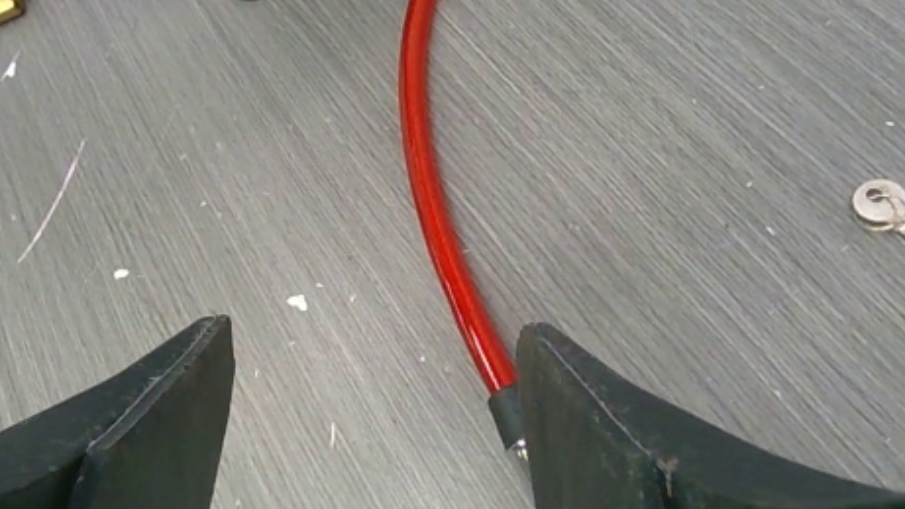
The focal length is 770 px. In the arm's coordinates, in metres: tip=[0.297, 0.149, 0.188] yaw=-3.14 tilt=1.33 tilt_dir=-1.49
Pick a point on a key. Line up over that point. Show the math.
Key: at (894, 213)
Going straight down, the gripper lands at: (507, 474)
Gap right in the image: about 0.155 m
Gap up in the image: about 0.088 m
Image right, in the arm's axes = (cos(yaw), sin(yaw)) = (cos(-3.14), sin(-3.14)) = (-1.000, -0.002)
Image up, in the arm's axes = (-sin(yaw), cos(yaw)) = (0.002, -1.000)
Move = gap right * image right + gap up * image up = 0.155 * (-1.000, -0.002) + 0.088 * (0.002, -1.000) = (-0.155, -0.088) m
Target = tip + move = (0.297, 0.149) + (-0.155, -0.088) = (0.142, 0.061) m
Length of the move = sqrt((-0.155)^2 + (-0.088)^2) = 0.178 m
Lined up before moving (within 0.02 m)? 0.178 >= 0.02, so no
